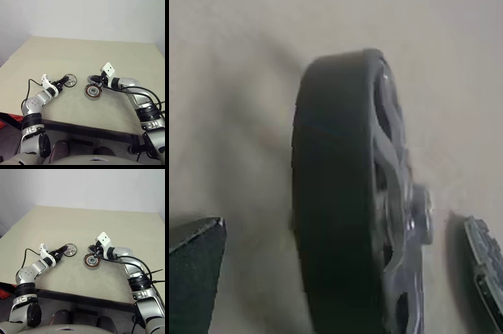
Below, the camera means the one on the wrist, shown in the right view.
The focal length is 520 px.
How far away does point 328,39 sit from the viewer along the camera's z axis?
0.549 feet

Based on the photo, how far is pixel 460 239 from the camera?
226 mm

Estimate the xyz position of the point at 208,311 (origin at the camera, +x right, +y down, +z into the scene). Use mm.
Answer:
(-23, 26, 91)

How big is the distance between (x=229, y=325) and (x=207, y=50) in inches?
2.35

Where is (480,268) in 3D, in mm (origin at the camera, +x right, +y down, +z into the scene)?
(56, 39, 197)

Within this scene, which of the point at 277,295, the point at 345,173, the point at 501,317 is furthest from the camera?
the point at 501,317

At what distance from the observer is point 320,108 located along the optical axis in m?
0.096

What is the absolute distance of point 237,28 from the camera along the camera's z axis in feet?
0.415

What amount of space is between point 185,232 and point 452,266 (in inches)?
5.75

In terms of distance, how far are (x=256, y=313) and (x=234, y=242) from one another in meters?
0.015

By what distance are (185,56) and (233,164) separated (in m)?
0.025

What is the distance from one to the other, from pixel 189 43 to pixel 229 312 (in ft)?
0.187

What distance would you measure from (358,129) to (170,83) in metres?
0.040

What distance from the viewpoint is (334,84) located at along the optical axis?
10.0 centimetres

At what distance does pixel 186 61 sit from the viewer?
0.108 meters

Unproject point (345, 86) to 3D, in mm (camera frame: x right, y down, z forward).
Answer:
(2, -15, 98)

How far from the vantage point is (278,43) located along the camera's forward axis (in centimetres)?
14.1

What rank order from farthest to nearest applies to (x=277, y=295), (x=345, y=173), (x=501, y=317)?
(x=501, y=317)
(x=277, y=295)
(x=345, y=173)

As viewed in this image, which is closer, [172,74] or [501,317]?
[172,74]

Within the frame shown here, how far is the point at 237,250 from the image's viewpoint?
4.12 inches

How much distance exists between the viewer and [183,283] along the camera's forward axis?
0.263 ft

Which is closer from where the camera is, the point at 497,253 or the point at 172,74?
the point at 172,74
